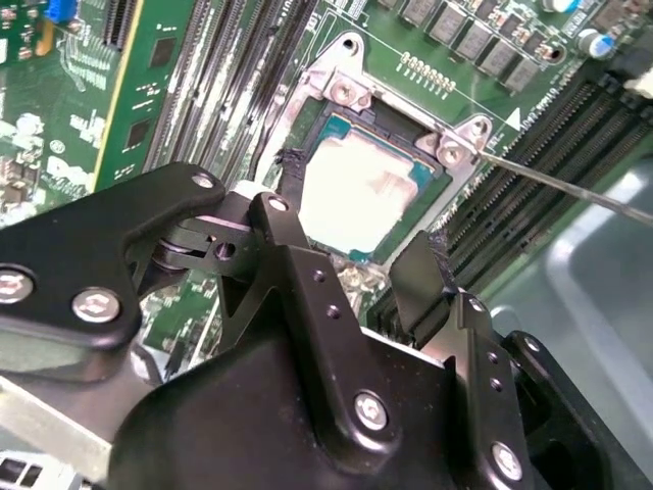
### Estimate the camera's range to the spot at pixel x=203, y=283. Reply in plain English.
It's about 7.9 inches away.

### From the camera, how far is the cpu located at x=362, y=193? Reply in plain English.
Somewhere near 6.2 inches.

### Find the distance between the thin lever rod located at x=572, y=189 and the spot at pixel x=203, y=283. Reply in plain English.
Just about 6.3 inches.

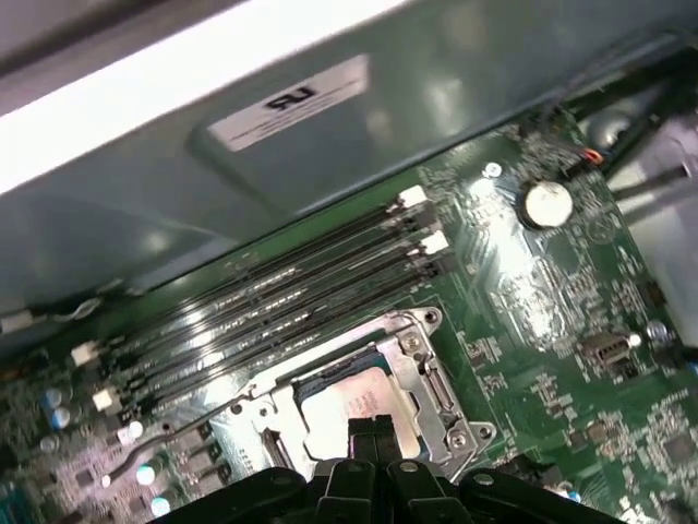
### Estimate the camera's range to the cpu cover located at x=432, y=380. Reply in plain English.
It's about 7.2 inches away.

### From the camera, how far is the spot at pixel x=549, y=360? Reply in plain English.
Somewhere near 7.5 inches.

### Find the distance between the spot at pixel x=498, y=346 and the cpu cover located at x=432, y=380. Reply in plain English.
Just about 1.3 inches.

